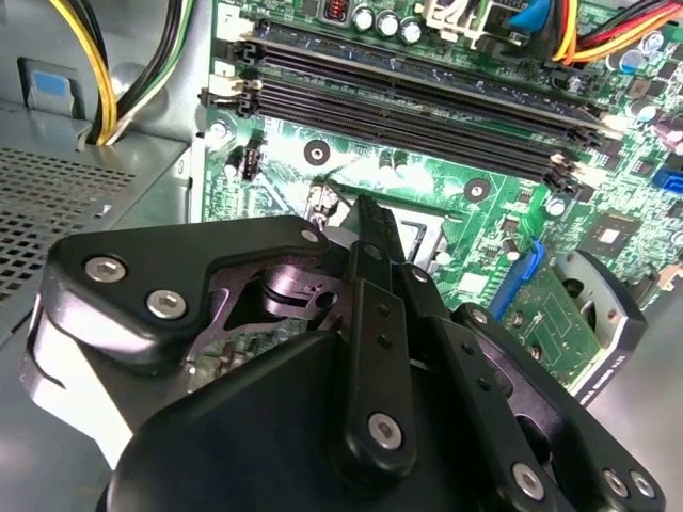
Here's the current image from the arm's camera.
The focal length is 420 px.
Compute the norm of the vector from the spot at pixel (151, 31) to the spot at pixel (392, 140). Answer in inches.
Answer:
4
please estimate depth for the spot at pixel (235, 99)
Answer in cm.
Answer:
16
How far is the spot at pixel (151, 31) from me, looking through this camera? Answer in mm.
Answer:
172
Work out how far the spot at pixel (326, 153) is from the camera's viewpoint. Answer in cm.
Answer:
19
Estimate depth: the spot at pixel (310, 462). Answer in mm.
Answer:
61
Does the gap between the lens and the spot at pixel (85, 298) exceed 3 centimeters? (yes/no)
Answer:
Yes
